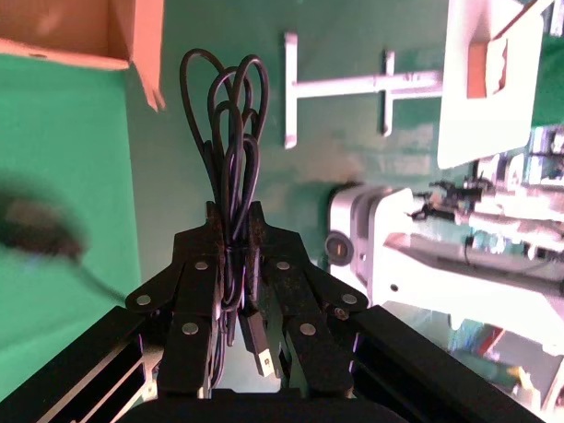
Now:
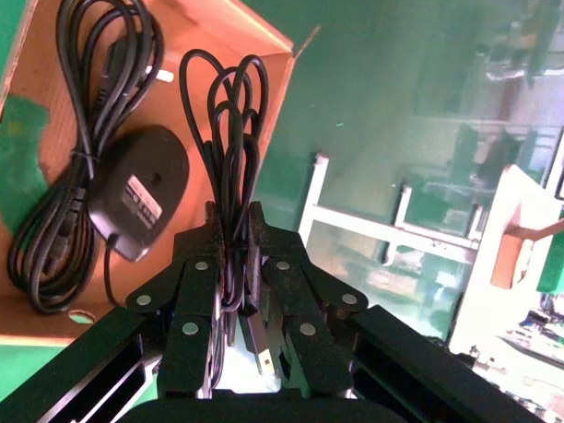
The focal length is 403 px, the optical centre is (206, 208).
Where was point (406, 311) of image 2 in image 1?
[421, 178]
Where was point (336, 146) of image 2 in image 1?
[304, 21]
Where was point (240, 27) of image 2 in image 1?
out of view
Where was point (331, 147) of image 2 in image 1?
[298, 23]
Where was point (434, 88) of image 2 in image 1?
out of view
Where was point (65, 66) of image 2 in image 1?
out of view
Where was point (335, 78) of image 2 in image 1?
out of view
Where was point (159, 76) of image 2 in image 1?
out of view
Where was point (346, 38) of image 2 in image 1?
out of view
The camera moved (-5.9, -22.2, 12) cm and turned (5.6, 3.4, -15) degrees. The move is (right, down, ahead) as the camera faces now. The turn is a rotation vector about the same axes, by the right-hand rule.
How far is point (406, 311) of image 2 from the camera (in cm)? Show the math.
In image 1: (421, 178)
Lens distortion: small
Without the rotation = (421, 178) rotated by (-5.6, -3.4, 15) degrees = (388, 269)
Parallax in y = 269 - 311 = -42 px
Pixels from centre = 269 - 208 = 61 px
Depth = (focal length * move down - pixels from centre * move ahead) / parallax = (403 * (-22.2) - 61 * 12) / (-42) = (-8946.6 - 732) / (-42) = -9678.6 / (-42) = 230.4 cm
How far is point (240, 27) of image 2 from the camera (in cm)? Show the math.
In image 1: out of view, so can't triangulate
Estimated depth ~ 28.3 cm
